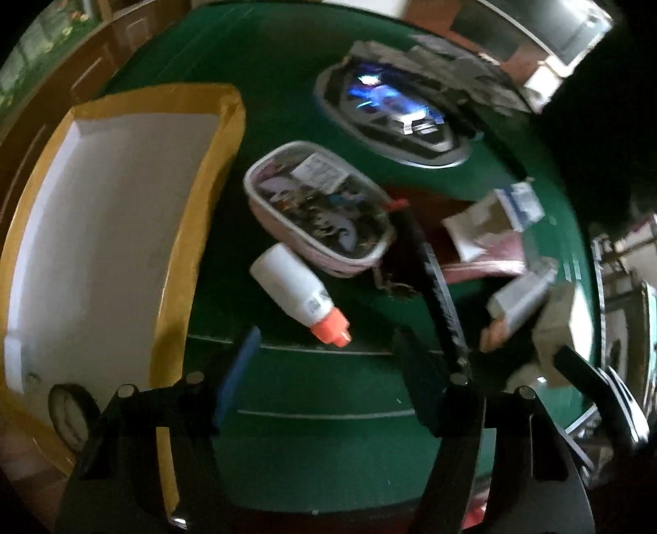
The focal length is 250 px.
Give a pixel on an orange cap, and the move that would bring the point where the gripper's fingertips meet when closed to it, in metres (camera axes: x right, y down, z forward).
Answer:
(332,326), offset (0.004, -0.002, 0.011)

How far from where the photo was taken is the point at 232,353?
0.302ft

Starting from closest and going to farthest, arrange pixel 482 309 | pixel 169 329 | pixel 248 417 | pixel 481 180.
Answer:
pixel 169 329 < pixel 248 417 < pixel 482 309 < pixel 481 180

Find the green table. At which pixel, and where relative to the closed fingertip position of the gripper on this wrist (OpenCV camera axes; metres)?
(328, 443), offset (0.002, 0.084, 0.013)

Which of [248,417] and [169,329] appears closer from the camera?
[169,329]

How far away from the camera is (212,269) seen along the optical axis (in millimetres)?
161

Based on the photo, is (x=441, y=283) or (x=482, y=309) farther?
(x=482, y=309)

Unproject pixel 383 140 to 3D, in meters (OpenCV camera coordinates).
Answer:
(0.055, -0.125, 0.221)

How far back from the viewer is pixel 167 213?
161 millimetres

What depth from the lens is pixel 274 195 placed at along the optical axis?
0.478 feet

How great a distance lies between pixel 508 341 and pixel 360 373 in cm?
15.2

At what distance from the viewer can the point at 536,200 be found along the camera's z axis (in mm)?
170

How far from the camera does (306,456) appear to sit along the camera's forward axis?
138 millimetres

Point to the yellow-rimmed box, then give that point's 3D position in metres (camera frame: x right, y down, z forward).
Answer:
[197,213], at (-0.077, -0.033, 0.136)

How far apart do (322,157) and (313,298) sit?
3.84 inches

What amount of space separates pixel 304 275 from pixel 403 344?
2.60 inches

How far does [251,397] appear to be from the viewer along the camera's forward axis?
0.144m

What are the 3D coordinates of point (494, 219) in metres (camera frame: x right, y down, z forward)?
(0.120, -0.036, 0.150)

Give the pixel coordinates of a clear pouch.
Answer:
(320, 205)

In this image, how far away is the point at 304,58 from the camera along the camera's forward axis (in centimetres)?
24.8

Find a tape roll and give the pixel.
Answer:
(67, 410)

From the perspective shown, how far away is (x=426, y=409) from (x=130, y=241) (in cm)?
21.0
